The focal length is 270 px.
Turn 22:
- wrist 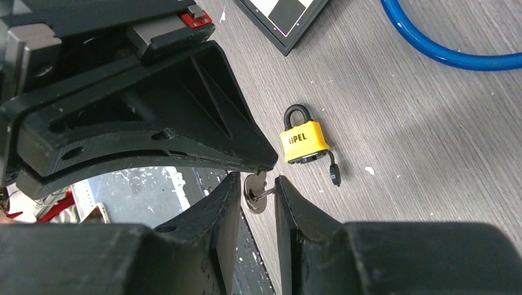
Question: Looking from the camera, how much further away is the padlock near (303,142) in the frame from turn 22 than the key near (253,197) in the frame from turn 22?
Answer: 5.5 in

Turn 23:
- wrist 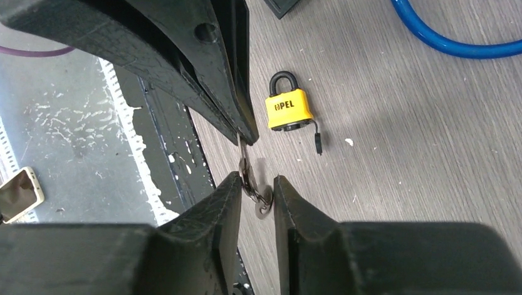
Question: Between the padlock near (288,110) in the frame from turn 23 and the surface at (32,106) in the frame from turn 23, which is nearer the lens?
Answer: the padlock near (288,110) in the frame from turn 23

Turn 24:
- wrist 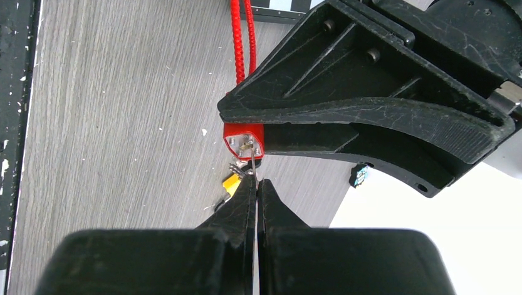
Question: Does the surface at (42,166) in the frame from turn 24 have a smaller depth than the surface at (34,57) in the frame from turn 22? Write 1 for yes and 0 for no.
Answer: 0

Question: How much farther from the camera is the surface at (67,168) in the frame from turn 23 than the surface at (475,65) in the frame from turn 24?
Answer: 15.8 in

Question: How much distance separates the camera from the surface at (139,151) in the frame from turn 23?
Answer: 16.8 in

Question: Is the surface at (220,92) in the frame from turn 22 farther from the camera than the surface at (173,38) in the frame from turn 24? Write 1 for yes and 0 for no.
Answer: 0

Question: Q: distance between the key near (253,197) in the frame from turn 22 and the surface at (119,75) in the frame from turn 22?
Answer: 3.6 in

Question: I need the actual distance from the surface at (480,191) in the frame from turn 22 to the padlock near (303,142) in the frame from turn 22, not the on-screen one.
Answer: 6.4 in

